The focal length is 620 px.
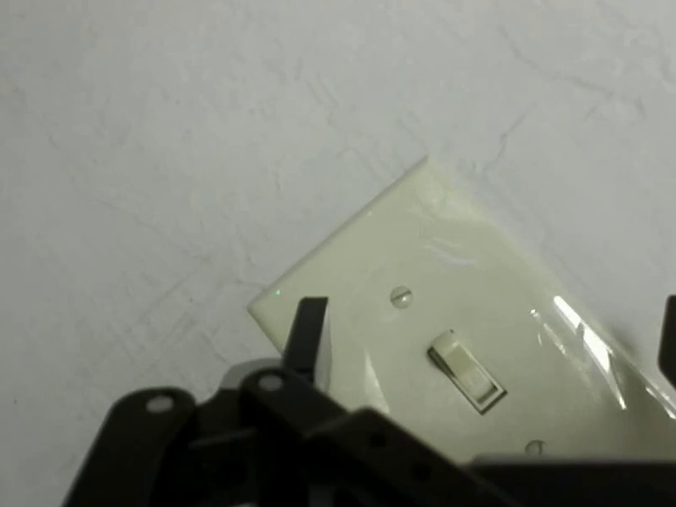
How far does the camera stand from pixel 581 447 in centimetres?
17.4

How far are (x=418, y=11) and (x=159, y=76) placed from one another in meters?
0.098

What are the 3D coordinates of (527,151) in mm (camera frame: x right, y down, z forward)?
(63, -34, 201)

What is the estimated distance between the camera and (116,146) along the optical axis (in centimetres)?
23.0

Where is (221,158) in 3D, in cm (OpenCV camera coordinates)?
(-4.0, -3.3, 22.0)

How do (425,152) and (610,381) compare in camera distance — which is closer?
(610,381)

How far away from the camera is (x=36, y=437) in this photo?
0.208 m

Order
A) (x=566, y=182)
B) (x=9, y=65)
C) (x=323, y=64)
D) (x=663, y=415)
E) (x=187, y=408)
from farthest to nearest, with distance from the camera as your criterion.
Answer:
(x=9, y=65) → (x=323, y=64) → (x=566, y=182) → (x=663, y=415) → (x=187, y=408)

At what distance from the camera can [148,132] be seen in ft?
0.750

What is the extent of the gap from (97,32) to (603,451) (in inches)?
9.05

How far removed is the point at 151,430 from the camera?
0.104m

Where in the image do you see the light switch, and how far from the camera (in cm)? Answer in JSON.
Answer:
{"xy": [455, 310], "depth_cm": 19.0}

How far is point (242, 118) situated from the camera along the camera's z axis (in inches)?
8.77

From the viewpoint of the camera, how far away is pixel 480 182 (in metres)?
0.201

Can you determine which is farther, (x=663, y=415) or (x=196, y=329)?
(x=196, y=329)

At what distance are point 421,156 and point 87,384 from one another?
13.2 centimetres

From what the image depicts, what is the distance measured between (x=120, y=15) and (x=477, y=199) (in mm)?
155

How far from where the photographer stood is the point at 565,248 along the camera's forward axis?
0.190 m
